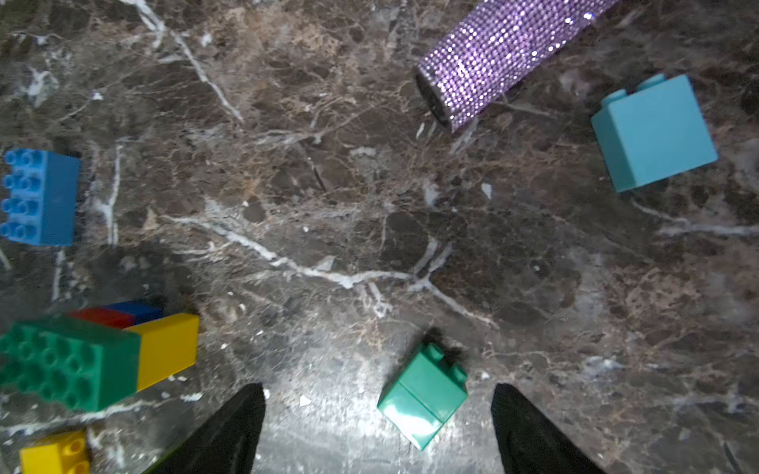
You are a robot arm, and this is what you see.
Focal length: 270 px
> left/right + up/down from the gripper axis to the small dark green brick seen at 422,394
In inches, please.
Right by 1.0 inches and down by 1.7 inches.
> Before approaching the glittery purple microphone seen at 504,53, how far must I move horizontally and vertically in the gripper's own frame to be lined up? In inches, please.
Right by 2.2 inches and up by 4.1 inches.
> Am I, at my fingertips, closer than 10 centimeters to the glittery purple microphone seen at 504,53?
Nope.
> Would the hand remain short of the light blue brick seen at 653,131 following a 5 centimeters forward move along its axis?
Yep.
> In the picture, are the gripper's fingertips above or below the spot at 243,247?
Below.
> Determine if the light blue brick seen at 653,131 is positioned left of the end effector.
Nope.
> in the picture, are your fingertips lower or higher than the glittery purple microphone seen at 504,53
Lower.
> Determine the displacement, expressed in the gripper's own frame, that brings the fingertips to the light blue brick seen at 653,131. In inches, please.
Right by 5.0 inches, up by 3.0 inches and forward by 2.7 inches.
